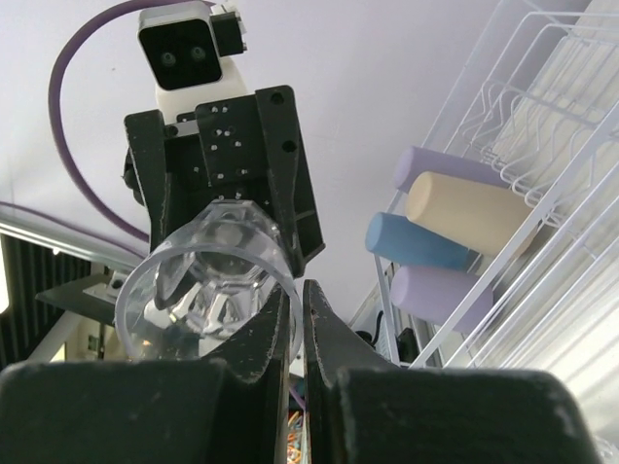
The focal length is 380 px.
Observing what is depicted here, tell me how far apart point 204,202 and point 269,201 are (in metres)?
0.04

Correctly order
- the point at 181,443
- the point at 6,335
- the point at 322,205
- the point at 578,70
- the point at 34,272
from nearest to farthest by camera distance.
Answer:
the point at 181,443, the point at 578,70, the point at 322,205, the point at 6,335, the point at 34,272

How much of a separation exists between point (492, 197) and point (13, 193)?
0.95 metres

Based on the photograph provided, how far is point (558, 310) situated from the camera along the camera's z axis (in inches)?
15.24

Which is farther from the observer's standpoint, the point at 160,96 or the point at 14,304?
the point at 14,304

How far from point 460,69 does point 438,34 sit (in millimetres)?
67

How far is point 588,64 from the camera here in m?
0.46

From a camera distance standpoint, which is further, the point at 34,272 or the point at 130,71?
the point at 34,272

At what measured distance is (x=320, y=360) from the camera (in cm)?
7.4

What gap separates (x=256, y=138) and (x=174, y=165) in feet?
0.17

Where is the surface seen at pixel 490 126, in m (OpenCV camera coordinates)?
(0.281, -0.164, 0.592)

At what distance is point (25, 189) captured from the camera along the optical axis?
0.82m

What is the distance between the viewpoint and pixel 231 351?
0.08 meters

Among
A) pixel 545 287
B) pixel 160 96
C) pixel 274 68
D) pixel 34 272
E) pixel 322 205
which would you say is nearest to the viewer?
pixel 160 96

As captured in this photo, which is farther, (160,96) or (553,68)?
(553,68)

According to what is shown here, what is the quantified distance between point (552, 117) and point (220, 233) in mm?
520

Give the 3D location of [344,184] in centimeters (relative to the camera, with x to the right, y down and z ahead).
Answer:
(6.8, -9.4, 75.2)

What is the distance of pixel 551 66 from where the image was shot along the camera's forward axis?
20.85 inches

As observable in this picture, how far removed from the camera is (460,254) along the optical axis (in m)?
0.54

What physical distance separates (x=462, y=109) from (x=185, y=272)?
53.8 cm

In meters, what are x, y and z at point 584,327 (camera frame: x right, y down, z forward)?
(0.257, 0.089, 0.353)

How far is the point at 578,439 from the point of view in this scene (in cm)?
3.1

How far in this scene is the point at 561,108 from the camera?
0.46 metres
